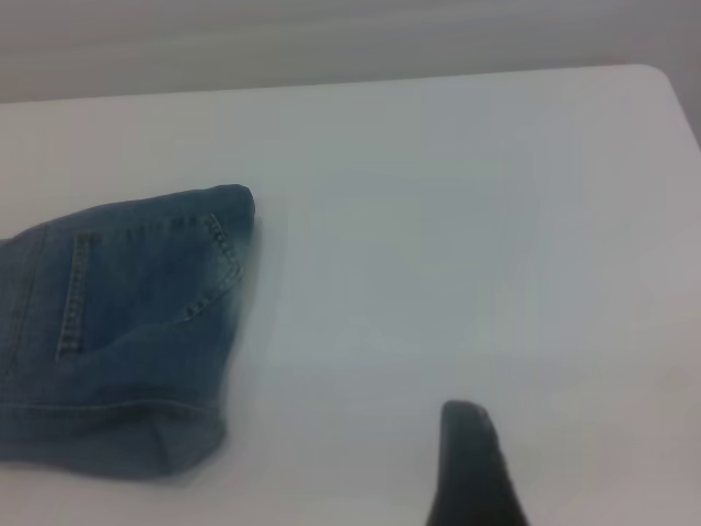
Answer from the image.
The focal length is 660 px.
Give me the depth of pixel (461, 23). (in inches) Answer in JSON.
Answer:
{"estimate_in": 29.7}
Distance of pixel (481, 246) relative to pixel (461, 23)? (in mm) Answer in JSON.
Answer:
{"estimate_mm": 315}
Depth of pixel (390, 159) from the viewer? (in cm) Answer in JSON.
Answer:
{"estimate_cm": 65.8}
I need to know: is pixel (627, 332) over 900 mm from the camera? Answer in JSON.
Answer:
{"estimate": false}
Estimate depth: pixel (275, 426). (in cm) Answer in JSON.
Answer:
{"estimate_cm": 48.7}
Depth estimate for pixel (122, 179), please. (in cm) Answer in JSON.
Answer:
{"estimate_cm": 68.7}
